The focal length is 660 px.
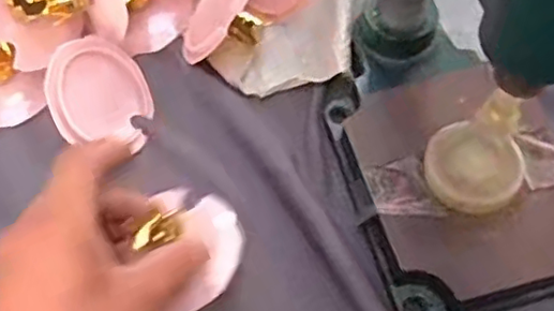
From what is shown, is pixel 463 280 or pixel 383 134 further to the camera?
pixel 383 134

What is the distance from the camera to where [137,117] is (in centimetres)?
41.7

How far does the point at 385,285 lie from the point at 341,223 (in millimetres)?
41

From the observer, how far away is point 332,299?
0.359 m

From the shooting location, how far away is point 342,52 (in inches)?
16.60

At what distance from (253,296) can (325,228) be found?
5.4cm

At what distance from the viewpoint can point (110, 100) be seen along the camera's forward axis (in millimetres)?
404

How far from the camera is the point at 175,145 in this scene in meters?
0.412

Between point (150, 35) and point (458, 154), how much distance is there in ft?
0.887

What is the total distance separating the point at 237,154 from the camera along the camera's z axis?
40.2 cm

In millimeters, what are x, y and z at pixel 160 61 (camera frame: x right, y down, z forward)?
(-79, -63, 440)

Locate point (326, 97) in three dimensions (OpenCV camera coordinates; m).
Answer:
(0.031, -0.037, 0.420)

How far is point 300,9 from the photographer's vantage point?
17.90 inches

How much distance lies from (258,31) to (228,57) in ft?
0.103

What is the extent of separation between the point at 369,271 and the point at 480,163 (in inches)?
3.26

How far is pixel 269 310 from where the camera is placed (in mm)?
360

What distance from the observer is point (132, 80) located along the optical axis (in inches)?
16.55

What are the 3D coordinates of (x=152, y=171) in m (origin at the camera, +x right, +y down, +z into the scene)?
(-0.077, 0.010, 0.405)

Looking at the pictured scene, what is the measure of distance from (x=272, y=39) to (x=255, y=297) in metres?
0.175
